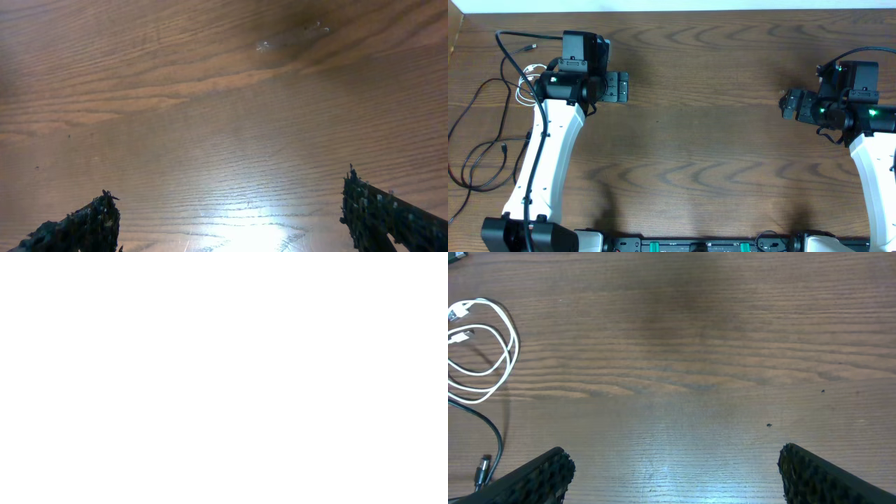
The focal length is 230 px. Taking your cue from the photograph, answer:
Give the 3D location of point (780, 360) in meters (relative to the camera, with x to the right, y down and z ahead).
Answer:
(0.138, -0.023, 0.293)

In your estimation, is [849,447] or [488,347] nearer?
[849,447]

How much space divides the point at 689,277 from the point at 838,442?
0.288 meters

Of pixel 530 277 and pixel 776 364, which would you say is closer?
pixel 776 364

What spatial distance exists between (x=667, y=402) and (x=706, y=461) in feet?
0.295

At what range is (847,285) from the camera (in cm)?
29.6

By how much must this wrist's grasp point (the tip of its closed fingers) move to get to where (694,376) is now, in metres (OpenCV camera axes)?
(0.027, -0.036, 0.202)

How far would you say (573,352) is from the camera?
0.306 m

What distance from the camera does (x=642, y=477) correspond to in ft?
0.958

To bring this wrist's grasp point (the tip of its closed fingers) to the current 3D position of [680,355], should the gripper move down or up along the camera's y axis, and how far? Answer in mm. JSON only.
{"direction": "up", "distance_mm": 64}

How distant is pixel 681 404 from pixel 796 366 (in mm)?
156

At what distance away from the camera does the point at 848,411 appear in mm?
285

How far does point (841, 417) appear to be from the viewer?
11.23 inches

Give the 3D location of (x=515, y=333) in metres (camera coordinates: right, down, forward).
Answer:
(-0.218, -0.062, 0.310)

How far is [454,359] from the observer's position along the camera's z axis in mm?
313

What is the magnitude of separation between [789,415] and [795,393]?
0.098 ft

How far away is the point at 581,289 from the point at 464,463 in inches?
11.15

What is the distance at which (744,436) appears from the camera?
28.9cm

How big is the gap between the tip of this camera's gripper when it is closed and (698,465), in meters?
0.212

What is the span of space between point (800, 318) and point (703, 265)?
0.482 ft

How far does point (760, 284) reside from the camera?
0.988 ft

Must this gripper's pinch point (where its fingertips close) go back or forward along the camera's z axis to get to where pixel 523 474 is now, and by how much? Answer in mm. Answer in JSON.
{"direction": "back", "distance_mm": 28}

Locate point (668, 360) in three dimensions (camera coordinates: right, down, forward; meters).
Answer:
(-0.006, -0.023, 0.300)

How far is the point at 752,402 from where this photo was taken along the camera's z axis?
0.292m
